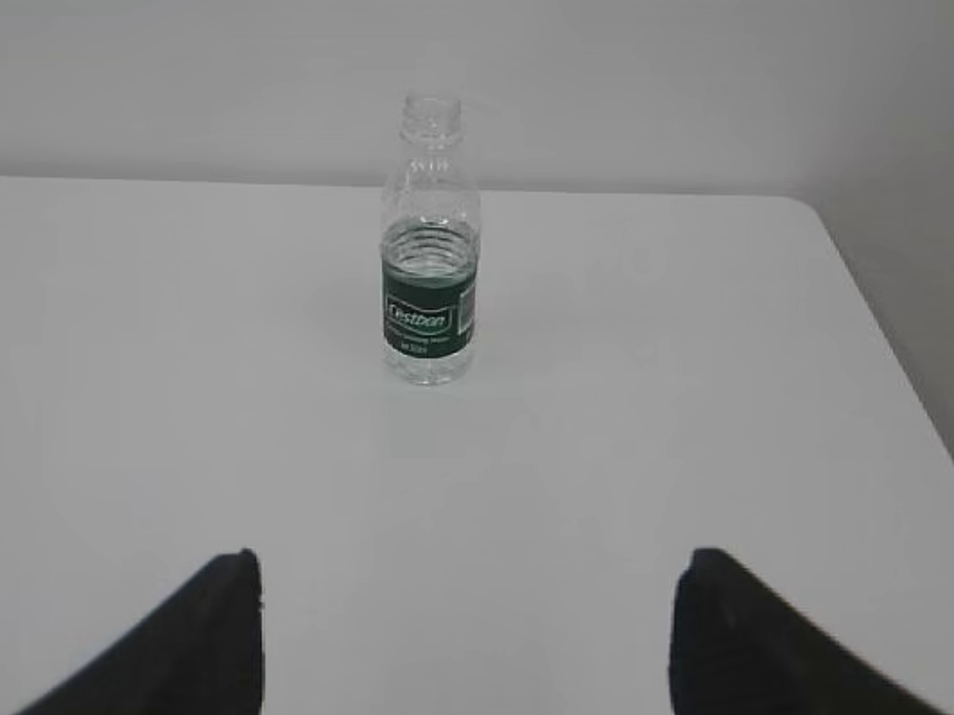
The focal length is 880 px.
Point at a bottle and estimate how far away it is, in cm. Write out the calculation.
Position in the image: (427, 267)
Edge pixels: (430, 95), (430, 384)
Span in the image = 384 − 95 = 289 px
Physical span ≈ 17.4 cm
Depth = focal length × physical span / span in the image = 880 × 17.4 / 289 = 53.0 cm
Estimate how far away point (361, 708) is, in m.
0.39
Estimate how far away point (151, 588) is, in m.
0.43
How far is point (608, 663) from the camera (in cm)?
41.8
